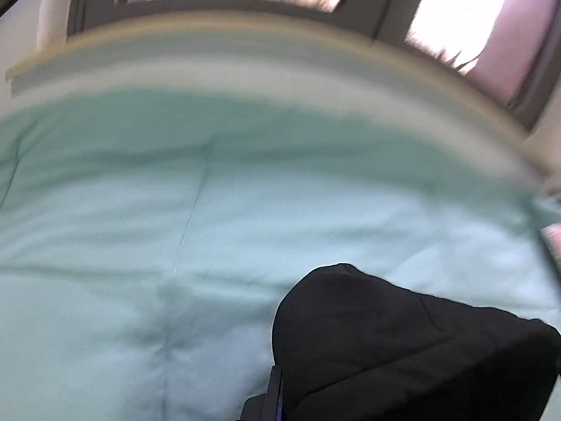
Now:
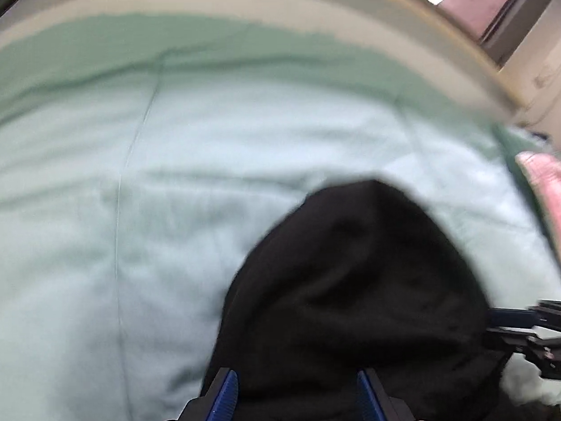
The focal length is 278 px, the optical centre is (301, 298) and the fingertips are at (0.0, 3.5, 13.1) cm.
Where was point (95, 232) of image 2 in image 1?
[150, 320]
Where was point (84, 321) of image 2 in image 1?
[138, 386]
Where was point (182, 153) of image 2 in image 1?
[224, 255]
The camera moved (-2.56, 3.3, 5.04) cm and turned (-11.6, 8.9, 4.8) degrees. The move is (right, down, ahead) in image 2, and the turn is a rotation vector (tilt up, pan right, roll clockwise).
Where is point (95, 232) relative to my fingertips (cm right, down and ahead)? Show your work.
In image 1: (150, 320)
Lens distortion: too large to triangulate
Depth ≈ 15.1 cm
Right of the camera ≈ -14.4 cm
Down from the camera ≈ -4.6 cm
Offset = (right, down, depth) - fingertips = (-14.4, -4.6, 15.1) - (0.0, 3.5, 13.1) = (-14.4, -8.1, 2.0) cm
Between the fingers? no
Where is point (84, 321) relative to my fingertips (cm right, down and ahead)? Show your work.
In image 1: (138, 386)
Lens distortion: too large to triangulate
Depth ≈ 13.1 cm
Right of the camera ≈ -13.2 cm
Down from the camera ≈ 1.4 cm
Offset = (right, down, depth) - fingertips = (-13.2, 1.4, 13.1) - (0.0, 3.5, 13.1) = (-13.2, -2.1, 0.0) cm
Between the fingers? no
